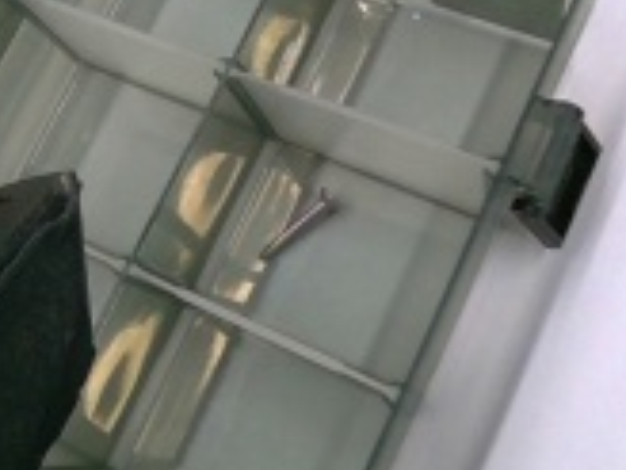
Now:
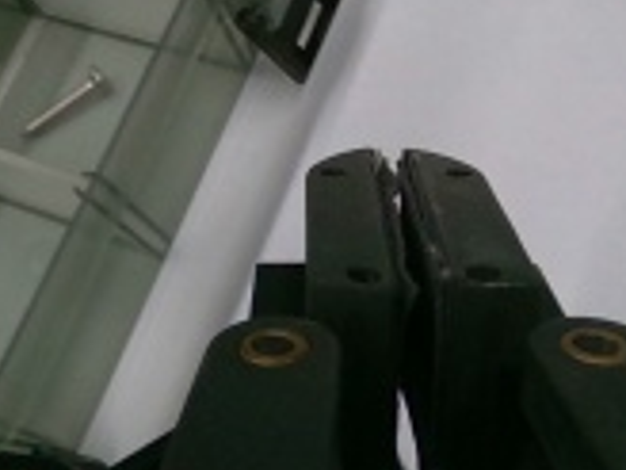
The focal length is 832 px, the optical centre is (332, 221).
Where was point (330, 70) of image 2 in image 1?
[579, 234]
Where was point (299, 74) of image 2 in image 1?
[554, 244]
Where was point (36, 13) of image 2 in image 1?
[272, 137]
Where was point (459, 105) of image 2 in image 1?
out of view
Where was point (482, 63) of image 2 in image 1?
out of view
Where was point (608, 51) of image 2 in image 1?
out of view
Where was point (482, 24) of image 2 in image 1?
out of view
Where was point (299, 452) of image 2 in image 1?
on the gripper
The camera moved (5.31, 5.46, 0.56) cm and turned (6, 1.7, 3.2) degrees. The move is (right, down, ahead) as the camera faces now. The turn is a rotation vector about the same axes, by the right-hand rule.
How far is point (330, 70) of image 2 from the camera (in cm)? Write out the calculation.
Match in image 1: (579, 234)
Lens distortion: small
With the camera's turn undone = (579, 234) rotated by (-6, -1.7, -3.2) degrees = (557, 308)
Parallax in y = 308 - 70 = 238 px
Pixels from centre = 308 - 221 = 87 px
Depth = (focal length * move down - pixels from centre * move ahead) / parallax = (832 * 5.46 - 87 * 0.56) / 238 = (4542.72 - 48.72) / 238 = 4494 / 238 = 18.9 cm
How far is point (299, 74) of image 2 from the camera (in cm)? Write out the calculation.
Match in image 1: (554, 244)
Lens distortion: small
With the camera's turn undone = (554, 244) rotated by (-6, -1.7, -3.2) degrees = (533, 319)
Parallax in y = 319 - 74 = 245 px
Pixels from centre = 319 - 221 = 98 px
Depth = (focal length * move down - pixels from centre * move ahead) / parallax = (832 * 5.46 - 98 * 0.56) / 245 = (4542.72 - 54.88) / 245 = 4487.84 / 245 = 18.3 cm
